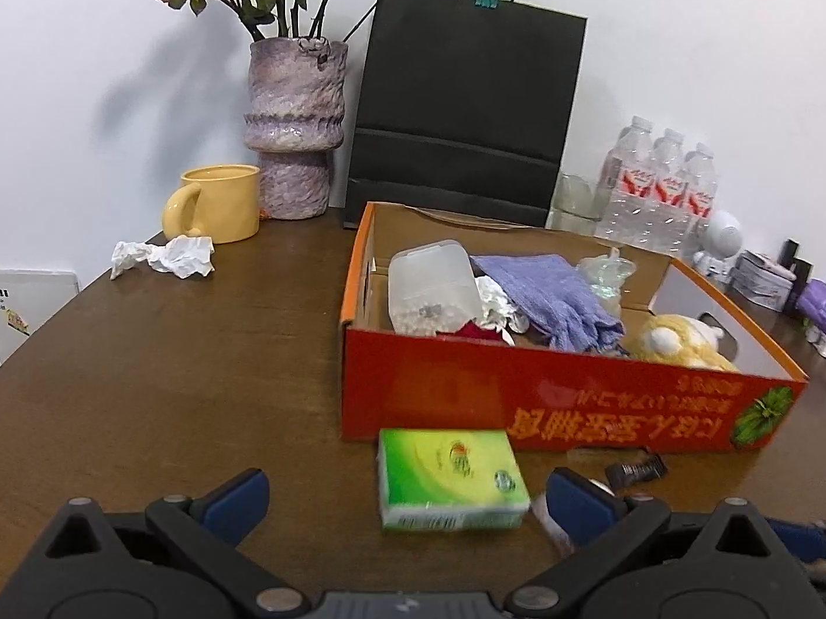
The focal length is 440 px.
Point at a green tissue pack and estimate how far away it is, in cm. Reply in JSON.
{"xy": [438, 478], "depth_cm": 19.3}
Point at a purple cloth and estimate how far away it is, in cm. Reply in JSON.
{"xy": [549, 290], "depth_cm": 35.0}
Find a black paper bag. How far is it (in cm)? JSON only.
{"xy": [468, 89], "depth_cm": 43.9}
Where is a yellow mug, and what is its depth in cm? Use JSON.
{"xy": [213, 203], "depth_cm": 41.9}
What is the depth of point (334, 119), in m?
0.483
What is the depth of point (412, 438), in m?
0.211
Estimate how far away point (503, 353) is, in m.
0.197
